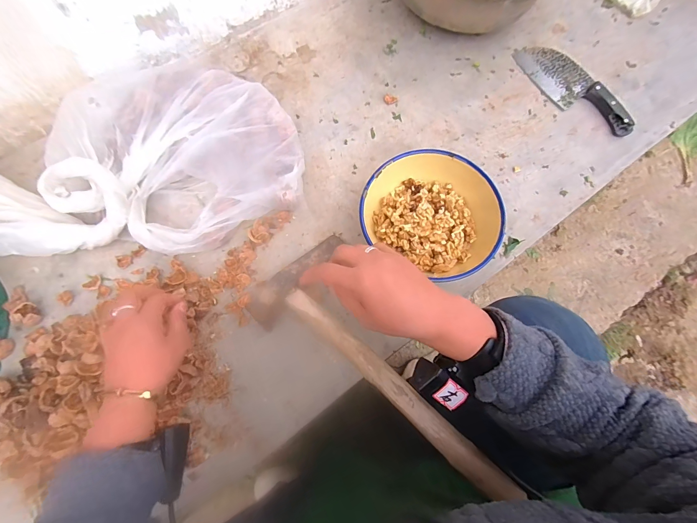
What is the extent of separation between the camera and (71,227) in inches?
17.50

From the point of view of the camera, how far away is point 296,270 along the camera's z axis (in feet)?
1.480

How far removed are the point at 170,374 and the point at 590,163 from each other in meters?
0.715

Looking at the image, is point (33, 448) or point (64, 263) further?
point (64, 263)

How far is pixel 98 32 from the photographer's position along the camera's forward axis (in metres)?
0.481

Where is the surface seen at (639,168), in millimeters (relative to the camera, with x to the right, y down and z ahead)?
(811, -260, 879)

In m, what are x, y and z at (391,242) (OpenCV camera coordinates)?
(0.061, -0.027, 0.448)

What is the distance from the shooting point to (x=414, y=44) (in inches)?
24.30

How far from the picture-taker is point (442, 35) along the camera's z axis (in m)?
0.619

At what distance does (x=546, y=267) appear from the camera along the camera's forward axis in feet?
2.591

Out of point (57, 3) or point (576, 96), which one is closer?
point (57, 3)

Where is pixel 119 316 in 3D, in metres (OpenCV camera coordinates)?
(-0.260, 0.062, 0.358)

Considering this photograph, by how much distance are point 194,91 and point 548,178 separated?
60.6cm

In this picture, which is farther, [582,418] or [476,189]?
[476,189]

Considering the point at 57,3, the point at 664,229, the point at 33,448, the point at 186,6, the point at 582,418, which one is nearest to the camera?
the point at 582,418

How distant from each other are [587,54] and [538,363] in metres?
0.680

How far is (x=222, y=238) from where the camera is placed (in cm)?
47.3

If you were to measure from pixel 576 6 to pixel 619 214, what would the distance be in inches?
20.22

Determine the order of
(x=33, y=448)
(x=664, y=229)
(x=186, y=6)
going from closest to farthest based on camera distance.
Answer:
(x=33, y=448) < (x=186, y=6) < (x=664, y=229)

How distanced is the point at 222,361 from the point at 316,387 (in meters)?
0.138

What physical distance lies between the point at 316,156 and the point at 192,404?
42.3cm

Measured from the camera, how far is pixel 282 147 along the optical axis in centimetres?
50.2

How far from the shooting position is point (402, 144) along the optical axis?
55.4cm
